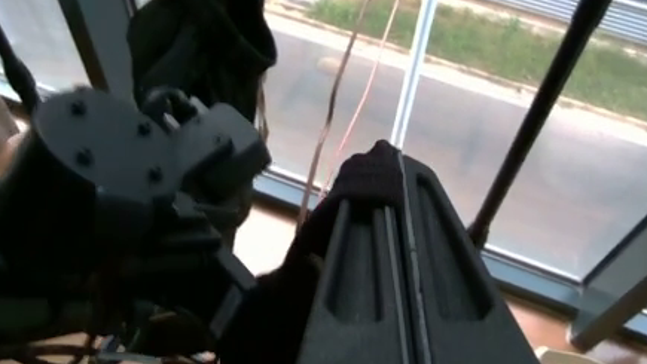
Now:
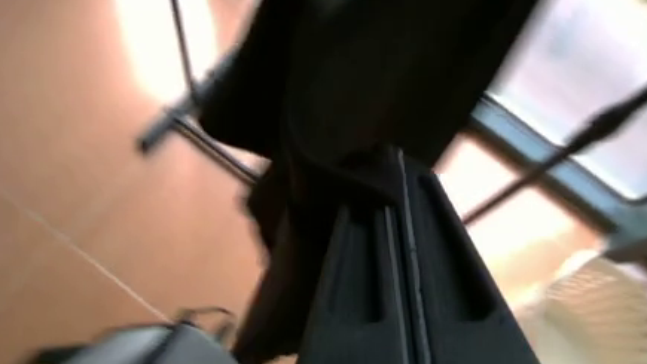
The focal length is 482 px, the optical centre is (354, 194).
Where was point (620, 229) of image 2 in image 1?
[581, 312]
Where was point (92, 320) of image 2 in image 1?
out of view
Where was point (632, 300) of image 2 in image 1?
out of view
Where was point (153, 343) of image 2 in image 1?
out of view
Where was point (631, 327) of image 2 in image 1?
out of view
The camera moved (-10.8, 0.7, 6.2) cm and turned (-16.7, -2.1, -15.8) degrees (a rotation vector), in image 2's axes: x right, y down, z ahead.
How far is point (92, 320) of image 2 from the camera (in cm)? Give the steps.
In image 1: out of view, so can't triangulate
Depth by eye ≈ 106.3 cm
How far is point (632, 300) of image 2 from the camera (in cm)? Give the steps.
In image 1: out of view, so can't triangulate
Depth by eye ≈ 106.0 cm
